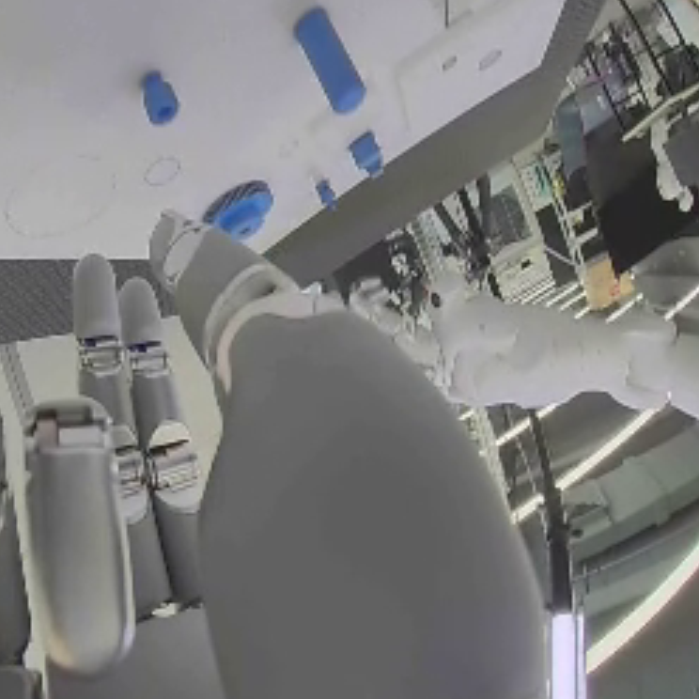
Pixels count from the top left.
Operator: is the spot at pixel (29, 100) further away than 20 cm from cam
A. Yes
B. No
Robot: B. No
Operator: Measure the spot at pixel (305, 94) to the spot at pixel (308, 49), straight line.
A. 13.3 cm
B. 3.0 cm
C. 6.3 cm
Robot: C. 6.3 cm
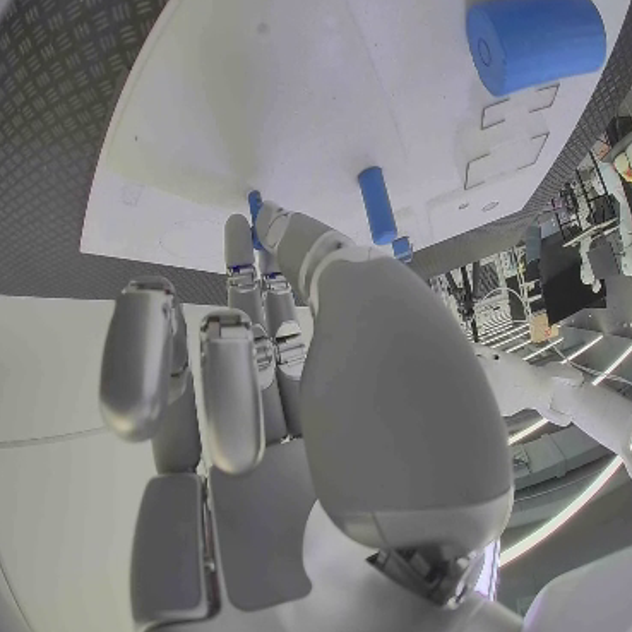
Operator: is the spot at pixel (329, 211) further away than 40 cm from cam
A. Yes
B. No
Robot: B. No
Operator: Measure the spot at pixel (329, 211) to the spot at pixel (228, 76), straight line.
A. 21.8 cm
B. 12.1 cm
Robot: B. 12.1 cm
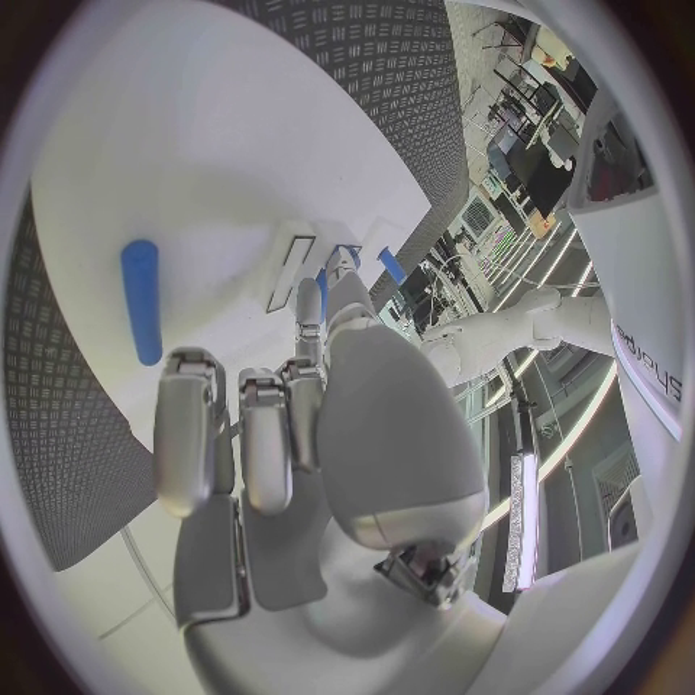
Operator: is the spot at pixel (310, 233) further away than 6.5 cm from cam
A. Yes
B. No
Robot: A. Yes
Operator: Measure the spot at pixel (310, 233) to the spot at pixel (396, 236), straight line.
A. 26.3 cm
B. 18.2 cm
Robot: B. 18.2 cm
